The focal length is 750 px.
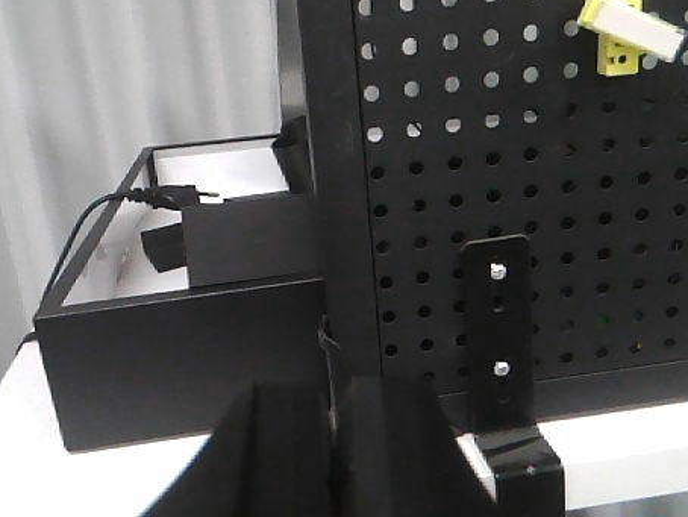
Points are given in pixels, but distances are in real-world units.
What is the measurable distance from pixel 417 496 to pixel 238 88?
98.2cm

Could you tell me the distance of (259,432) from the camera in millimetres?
96

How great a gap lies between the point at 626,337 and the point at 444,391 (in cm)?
8.5

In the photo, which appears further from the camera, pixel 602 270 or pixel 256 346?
pixel 256 346

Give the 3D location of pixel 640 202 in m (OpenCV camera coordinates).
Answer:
(0.125, -0.024, 0.318)

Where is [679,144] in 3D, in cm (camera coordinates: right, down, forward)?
(13.8, -4.7, 31.1)

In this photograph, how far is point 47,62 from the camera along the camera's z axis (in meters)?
0.973

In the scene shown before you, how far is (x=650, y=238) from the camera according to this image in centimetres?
32.4

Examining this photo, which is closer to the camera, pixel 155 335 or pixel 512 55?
pixel 512 55

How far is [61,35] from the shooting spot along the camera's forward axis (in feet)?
3.205

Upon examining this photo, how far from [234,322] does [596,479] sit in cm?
17.5

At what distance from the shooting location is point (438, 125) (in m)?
0.296

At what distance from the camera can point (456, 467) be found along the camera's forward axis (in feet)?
0.291

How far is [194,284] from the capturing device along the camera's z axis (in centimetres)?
34.9

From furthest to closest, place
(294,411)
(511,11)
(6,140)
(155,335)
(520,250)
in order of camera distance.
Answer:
1. (6,140)
2. (155,335)
3. (520,250)
4. (511,11)
5. (294,411)

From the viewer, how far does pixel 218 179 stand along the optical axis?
646 millimetres

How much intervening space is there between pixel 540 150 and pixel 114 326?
20.2 cm

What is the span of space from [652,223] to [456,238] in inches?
3.30

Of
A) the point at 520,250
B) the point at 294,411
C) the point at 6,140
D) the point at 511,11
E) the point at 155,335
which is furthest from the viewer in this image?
the point at 6,140

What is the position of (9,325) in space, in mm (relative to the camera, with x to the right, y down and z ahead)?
(-486, 97, 1094)

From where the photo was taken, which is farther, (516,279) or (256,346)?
(256,346)

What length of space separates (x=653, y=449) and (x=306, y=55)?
225 mm

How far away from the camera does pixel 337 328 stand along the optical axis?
1.050ft
